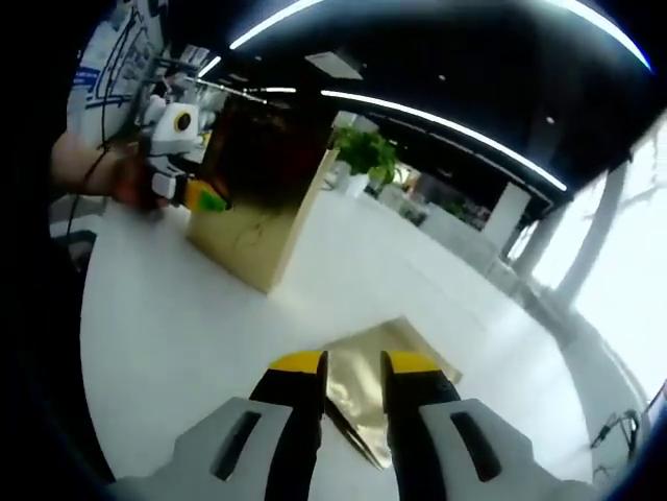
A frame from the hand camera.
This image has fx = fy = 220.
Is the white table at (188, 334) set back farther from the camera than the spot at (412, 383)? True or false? true
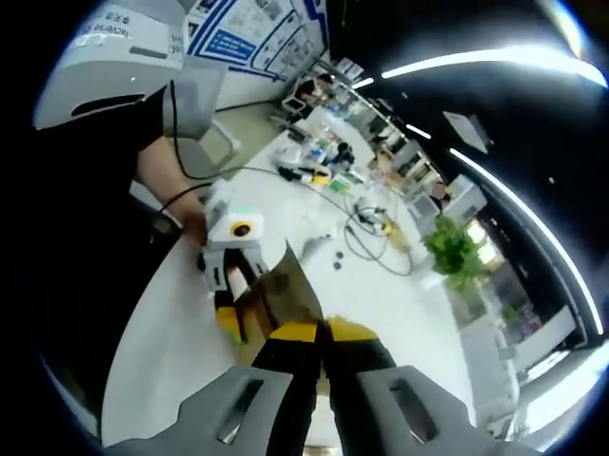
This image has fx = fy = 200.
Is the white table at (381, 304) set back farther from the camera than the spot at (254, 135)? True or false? false
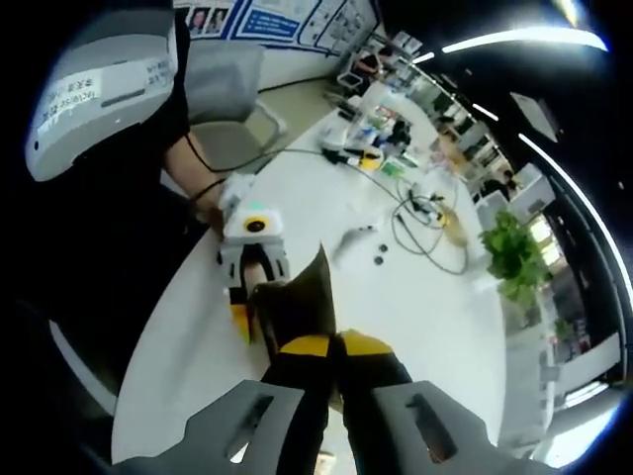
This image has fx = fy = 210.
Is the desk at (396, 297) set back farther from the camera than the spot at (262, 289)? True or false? true
